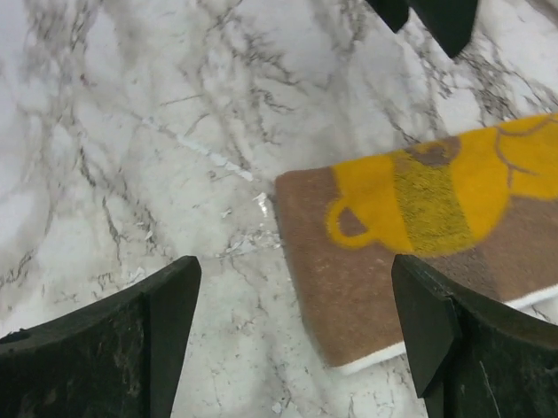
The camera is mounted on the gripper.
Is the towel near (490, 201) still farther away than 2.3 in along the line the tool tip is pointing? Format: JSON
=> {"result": true}
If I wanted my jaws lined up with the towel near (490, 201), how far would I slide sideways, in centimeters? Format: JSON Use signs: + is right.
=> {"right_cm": 13.6}
